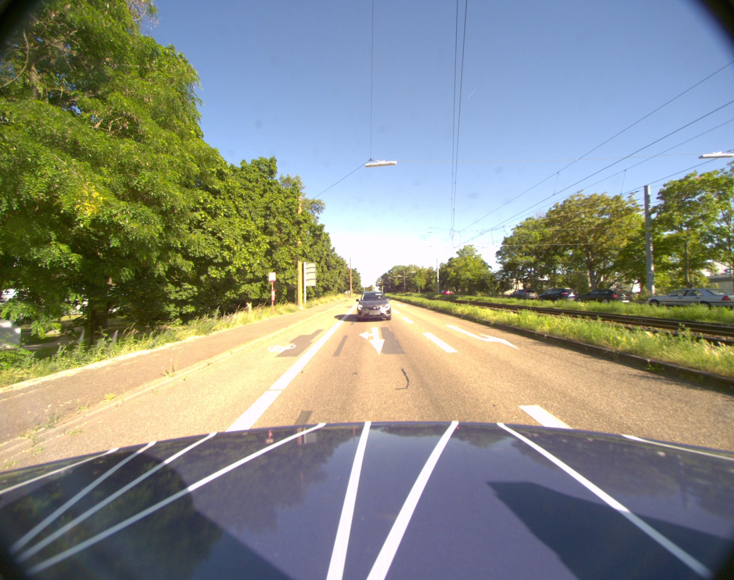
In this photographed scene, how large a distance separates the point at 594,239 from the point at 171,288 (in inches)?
1596

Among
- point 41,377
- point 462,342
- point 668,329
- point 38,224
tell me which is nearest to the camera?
point 38,224

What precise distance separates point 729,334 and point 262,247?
57.6ft

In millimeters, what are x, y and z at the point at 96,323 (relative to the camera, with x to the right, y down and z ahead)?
(-10157, 1155, 9624)

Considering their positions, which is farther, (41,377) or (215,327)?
(215,327)

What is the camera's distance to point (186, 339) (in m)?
9.35

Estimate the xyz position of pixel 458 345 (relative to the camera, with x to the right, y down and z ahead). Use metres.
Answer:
(2.63, 1.53, 7.58)

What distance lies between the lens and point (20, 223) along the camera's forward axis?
4946 millimetres

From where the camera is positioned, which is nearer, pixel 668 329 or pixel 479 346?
pixel 479 346

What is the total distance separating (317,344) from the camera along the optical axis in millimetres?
8449

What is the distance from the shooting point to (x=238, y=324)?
12.9 m

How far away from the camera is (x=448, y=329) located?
34.7ft

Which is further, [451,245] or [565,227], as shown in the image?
[565,227]

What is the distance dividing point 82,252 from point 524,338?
13197 mm

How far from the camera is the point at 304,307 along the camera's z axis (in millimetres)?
25654

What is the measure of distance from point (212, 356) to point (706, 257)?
4206 cm

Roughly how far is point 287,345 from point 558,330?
27.3ft

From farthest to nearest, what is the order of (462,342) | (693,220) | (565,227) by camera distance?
1. (565,227)
2. (693,220)
3. (462,342)

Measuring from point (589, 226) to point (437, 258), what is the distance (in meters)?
44.8

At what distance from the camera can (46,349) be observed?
14691mm

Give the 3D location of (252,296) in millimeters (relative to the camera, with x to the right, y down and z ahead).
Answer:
(-9900, 326, 21945)

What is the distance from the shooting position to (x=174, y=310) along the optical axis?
10.6 m

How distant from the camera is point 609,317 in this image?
12703 mm
